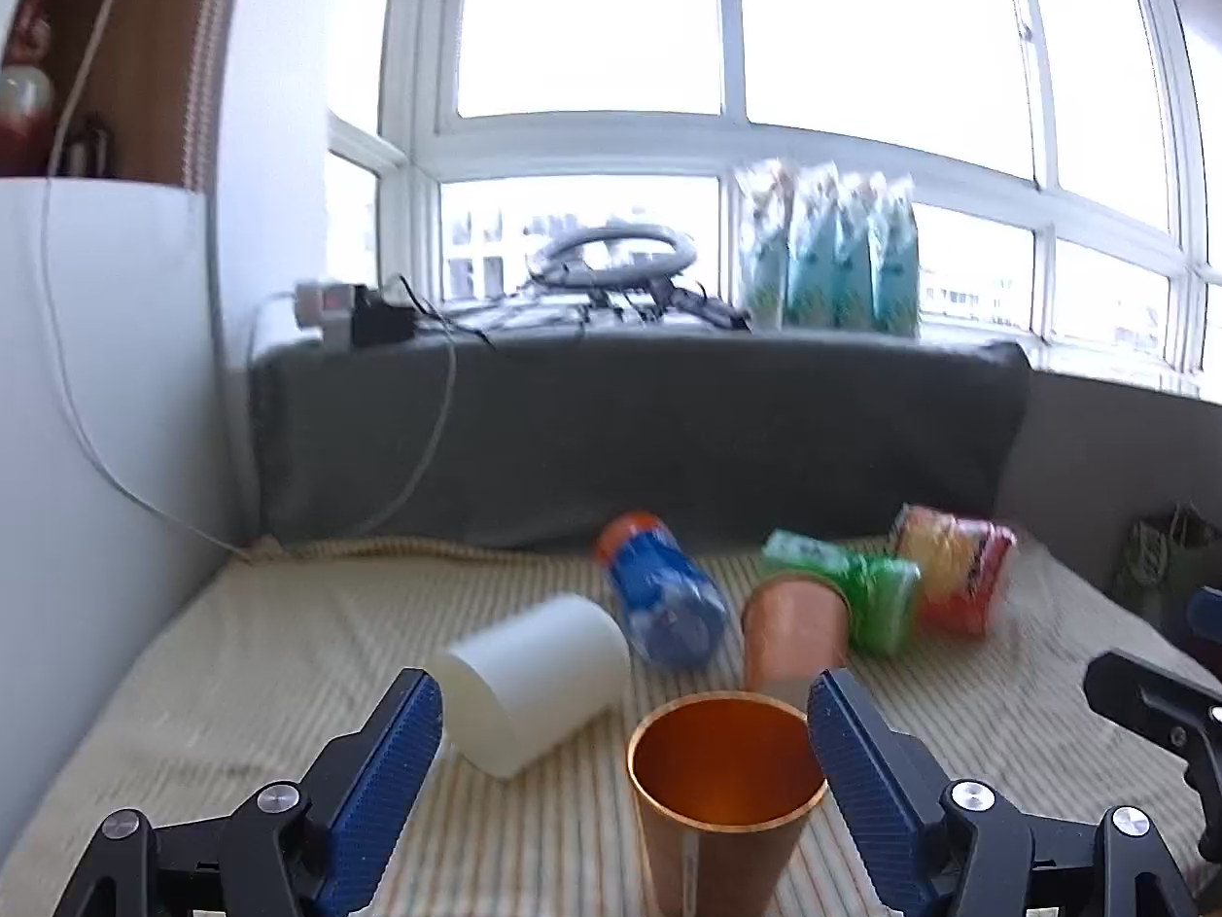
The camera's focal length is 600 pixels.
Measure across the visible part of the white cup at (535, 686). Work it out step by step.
Physical span ≈ 7.0 cm
Edge pixels: (500, 621), (565, 741)
Span in the image = √((565 − 500)² + (741 − 621)²) = 136 px
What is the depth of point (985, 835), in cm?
6.1
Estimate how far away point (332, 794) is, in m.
0.07
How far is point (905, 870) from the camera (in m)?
0.07
